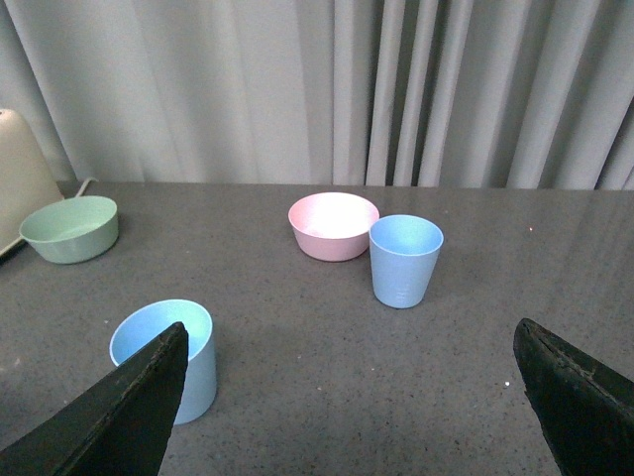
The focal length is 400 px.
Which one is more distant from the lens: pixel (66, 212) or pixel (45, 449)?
pixel (66, 212)

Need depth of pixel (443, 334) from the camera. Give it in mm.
407

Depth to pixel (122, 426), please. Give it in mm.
71

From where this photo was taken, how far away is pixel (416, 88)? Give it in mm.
592

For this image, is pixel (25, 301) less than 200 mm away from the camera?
No

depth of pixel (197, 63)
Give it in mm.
617

